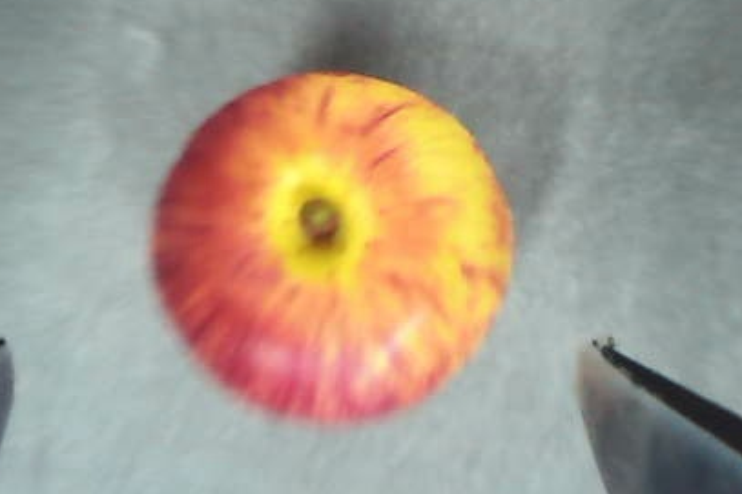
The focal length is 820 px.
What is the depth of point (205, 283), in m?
0.157
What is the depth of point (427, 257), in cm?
15.2
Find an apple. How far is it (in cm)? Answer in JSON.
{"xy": [334, 237], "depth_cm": 15.6}
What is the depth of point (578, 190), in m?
0.208
